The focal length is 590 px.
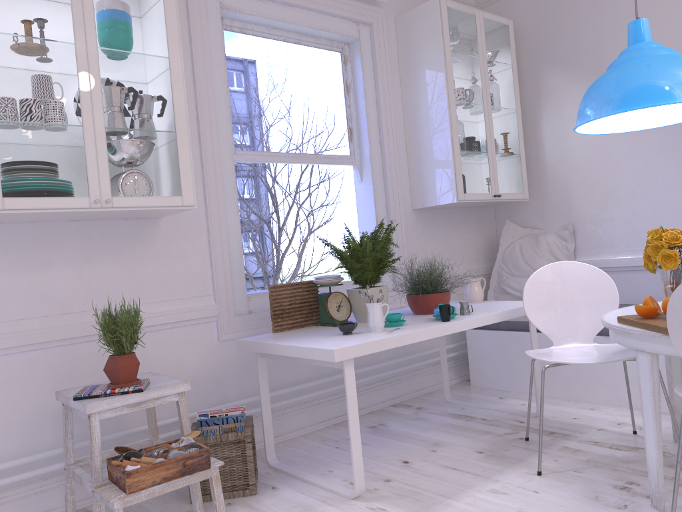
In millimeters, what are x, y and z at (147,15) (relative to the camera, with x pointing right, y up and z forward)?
(-816, 1013, 2492)

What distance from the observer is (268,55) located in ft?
11.6

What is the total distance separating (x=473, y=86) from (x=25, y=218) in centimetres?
282

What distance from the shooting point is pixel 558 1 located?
4.13 m

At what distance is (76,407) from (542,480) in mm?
1817

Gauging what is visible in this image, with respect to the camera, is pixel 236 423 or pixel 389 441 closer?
pixel 236 423

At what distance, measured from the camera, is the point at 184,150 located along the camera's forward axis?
2.57 meters

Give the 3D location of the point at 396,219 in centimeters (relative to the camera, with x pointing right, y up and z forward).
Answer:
(37, 25, 394)

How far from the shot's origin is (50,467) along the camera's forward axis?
2.46 metres

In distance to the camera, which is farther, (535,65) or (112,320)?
(535,65)

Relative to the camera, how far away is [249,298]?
3.23m

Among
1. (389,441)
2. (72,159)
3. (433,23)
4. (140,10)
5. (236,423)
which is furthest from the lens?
(433,23)

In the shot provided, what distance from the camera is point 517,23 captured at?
4383mm

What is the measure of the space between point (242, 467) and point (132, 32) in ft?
6.14

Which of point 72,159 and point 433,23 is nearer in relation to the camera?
point 72,159

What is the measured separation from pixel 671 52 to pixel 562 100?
1915mm

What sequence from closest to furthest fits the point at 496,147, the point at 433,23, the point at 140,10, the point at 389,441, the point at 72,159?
the point at 72,159 → the point at 140,10 → the point at 389,441 → the point at 433,23 → the point at 496,147

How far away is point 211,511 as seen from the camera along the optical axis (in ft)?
7.78

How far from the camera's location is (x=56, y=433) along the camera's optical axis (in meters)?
2.54

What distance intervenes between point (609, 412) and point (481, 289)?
939 mm

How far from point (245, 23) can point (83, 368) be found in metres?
2.10

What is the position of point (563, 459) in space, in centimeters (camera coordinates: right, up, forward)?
(96, -88, 256)

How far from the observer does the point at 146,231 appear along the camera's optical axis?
2844mm
